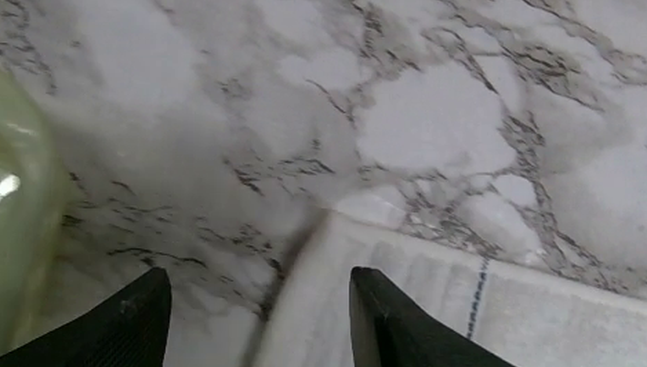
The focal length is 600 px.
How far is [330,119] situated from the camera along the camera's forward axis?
0.20m

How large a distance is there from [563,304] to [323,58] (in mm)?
125

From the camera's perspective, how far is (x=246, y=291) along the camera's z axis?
0.19 m

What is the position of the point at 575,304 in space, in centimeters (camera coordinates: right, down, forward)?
(9.3, 4.5, 22.4)

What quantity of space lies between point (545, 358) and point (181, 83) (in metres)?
0.16

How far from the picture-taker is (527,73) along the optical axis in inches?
8.65

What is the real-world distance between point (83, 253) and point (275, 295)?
62 millimetres

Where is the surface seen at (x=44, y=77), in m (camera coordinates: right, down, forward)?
(-0.084, -0.032, 0.177)

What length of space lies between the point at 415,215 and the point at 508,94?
55 millimetres

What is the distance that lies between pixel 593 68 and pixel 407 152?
8.0 cm

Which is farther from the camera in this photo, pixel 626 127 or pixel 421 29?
pixel 626 127

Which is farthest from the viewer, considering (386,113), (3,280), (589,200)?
(589,200)

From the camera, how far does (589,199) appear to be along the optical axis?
226mm

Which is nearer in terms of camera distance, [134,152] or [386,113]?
[134,152]

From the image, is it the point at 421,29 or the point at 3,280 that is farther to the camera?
the point at 421,29

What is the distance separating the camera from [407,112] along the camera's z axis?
20.7 centimetres

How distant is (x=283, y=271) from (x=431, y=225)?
5.4 cm

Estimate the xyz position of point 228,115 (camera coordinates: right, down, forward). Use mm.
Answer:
(-31, -22, 191)

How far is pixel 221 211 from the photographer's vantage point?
0.625ft

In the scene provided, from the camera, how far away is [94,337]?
0.09 metres

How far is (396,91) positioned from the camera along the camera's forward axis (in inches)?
8.13

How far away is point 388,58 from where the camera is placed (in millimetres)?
206

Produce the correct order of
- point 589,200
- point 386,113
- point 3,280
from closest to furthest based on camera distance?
point 3,280
point 386,113
point 589,200
